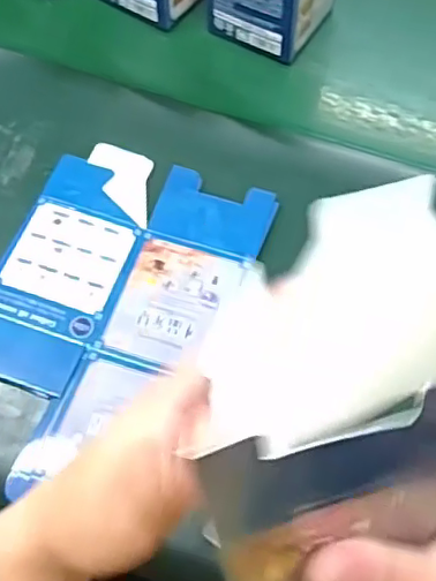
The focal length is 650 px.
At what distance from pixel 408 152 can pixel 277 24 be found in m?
0.143

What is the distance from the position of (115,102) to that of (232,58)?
0.341ft

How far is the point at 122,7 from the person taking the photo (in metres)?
0.541

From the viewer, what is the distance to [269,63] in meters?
0.525

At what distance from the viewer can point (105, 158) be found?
1.578ft

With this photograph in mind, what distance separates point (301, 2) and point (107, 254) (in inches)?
9.42

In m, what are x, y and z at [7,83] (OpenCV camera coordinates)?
(-0.168, -0.167, 0.519)

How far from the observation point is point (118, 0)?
1.766 ft

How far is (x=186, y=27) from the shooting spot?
0.541 meters

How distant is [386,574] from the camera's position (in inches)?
9.14

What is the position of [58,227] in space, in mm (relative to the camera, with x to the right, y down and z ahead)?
(-111, -45, 460)

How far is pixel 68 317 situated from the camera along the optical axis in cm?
44.0

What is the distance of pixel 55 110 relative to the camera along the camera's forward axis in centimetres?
52.1

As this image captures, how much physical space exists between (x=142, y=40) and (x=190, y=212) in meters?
0.181

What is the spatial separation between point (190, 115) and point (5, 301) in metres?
0.213

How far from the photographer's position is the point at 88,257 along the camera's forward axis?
45.2 centimetres

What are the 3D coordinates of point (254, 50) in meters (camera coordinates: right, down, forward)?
(0.030, -0.201, 0.527)

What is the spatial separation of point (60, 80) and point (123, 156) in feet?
0.339
